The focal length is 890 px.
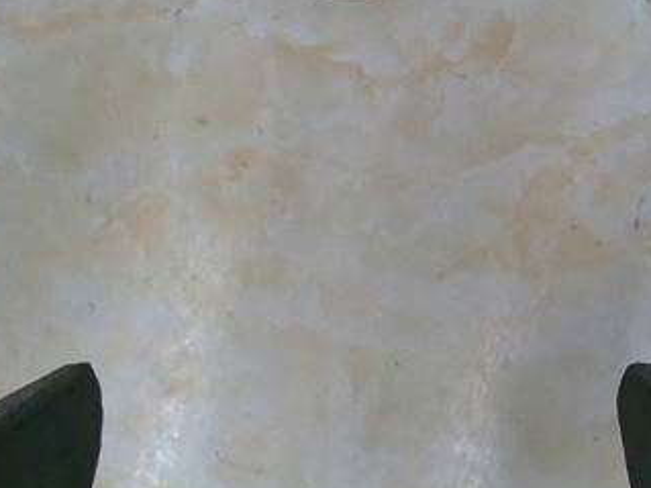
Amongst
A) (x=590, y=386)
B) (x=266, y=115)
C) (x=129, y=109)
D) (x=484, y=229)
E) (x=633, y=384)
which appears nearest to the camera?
(x=633, y=384)

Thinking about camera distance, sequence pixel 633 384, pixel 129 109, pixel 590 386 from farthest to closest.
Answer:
pixel 129 109
pixel 590 386
pixel 633 384

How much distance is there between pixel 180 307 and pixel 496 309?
0.131 meters

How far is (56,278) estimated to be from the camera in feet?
1.280

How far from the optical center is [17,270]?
1.307 feet

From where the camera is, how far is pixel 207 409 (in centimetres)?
35.7

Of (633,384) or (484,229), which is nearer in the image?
(633,384)

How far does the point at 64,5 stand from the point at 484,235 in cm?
22.1

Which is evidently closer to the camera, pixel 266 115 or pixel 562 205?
pixel 562 205

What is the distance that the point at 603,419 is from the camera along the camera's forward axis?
30.1 centimetres

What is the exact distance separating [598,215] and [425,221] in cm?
6.4

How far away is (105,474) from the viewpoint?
369 millimetres

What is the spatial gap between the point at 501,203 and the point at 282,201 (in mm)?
88

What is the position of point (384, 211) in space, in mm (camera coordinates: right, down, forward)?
(23, -12, 340)

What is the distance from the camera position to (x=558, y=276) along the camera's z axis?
1.027ft

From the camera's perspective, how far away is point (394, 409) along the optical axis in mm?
329

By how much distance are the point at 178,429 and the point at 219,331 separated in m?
0.043

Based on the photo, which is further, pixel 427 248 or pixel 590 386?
pixel 427 248

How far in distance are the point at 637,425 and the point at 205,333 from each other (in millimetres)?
246

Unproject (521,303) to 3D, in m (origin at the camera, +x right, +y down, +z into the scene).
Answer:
(0.071, 0.022, 0.317)

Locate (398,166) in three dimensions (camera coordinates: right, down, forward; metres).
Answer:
(0.029, -0.030, 0.340)

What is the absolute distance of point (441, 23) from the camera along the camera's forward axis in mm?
342

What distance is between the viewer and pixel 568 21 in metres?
0.324
